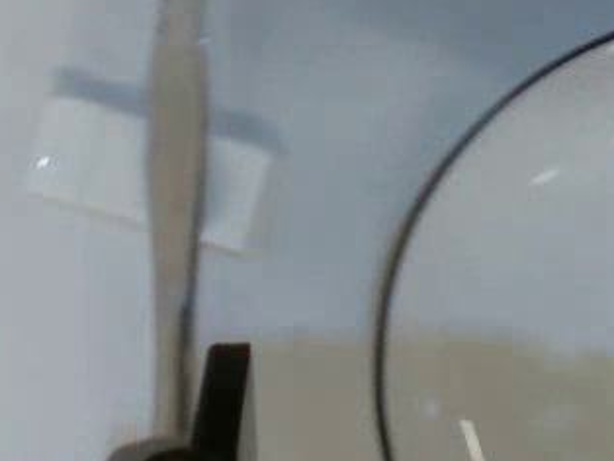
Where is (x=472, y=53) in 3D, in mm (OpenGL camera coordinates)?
(47, 51, -335)

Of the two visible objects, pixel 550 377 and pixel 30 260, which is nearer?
pixel 550 377

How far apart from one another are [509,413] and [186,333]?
0.096m

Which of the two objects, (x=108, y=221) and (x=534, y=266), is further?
(x=108, y=221)

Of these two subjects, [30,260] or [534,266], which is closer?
[534,266]

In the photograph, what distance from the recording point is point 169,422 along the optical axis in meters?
0.348

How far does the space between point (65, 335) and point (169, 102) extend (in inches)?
3.04

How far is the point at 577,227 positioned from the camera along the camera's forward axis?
318 mm

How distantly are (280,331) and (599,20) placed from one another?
0.126 meters

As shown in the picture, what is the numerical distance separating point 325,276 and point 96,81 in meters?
0.096

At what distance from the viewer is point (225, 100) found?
35.3cm

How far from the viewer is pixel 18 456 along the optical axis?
36.0 centimetres

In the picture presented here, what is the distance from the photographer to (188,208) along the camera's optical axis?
0.344 metres

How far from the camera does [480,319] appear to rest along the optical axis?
0.320 meters

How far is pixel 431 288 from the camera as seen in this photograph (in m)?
0.314

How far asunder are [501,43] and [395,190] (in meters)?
0.051

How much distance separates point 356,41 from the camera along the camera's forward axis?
1.130 feet

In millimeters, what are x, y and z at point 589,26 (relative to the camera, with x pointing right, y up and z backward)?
(79, 57, -328)

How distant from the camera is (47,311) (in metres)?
0.362

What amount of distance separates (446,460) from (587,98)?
3.97 inches

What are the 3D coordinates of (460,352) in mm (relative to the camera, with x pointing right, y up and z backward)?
(41, -33, -321)
